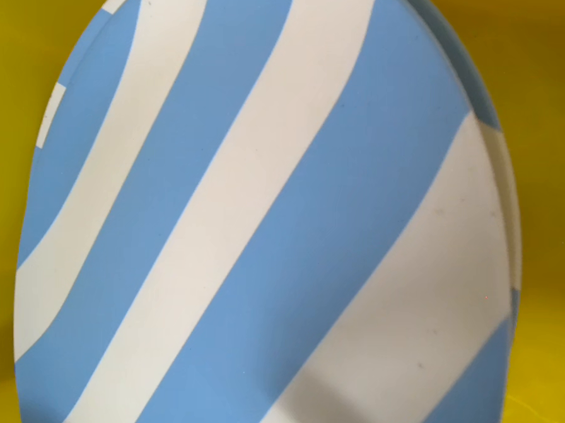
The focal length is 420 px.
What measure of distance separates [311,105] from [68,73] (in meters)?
0.12

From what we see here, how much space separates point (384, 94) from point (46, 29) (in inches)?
6.06

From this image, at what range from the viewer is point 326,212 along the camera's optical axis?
0.354 ft

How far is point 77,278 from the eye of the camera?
0.18 m

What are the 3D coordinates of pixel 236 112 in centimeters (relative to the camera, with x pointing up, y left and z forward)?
(2.8, 1.3, 13.1)

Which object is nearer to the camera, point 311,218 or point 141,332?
point 311,218

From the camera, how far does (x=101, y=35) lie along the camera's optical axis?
174mm

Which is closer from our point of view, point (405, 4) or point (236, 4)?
point (405, 4)

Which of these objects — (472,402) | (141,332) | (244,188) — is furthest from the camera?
(141,332)

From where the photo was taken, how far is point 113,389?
0.517 ft

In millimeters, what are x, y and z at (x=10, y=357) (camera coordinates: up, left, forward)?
(-68, 132, 220)

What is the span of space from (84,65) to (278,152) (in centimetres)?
10.4

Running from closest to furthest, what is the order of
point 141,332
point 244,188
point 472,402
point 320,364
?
point 472,402 → point 320,364 → point 244,188 → point 141,332

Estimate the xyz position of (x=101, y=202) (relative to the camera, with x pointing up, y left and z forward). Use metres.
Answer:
(0.003, 0.068, 0.170)

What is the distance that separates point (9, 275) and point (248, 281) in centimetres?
14.4

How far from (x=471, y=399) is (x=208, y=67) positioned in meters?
0.12

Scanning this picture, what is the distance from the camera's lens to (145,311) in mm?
151

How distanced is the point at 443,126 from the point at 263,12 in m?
0.07

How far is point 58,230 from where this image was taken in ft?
0.61

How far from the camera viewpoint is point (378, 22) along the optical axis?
0.10 meters

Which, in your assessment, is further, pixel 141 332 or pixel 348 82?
pixel 141 332

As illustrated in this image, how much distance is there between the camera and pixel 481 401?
0.252 feet

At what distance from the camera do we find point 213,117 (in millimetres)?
138
